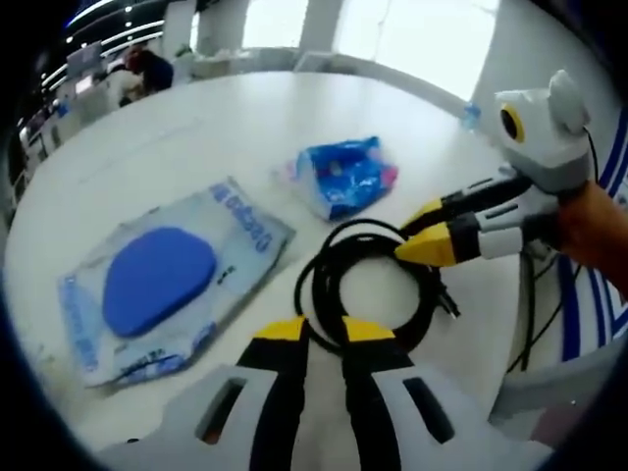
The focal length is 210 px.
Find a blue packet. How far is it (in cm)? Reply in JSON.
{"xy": [344, 176], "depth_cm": 22.6}
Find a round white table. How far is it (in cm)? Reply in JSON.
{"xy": [195, 127], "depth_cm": 29.0}
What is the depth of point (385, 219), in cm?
21.0
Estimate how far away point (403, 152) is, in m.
0.346
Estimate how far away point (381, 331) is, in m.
0.091
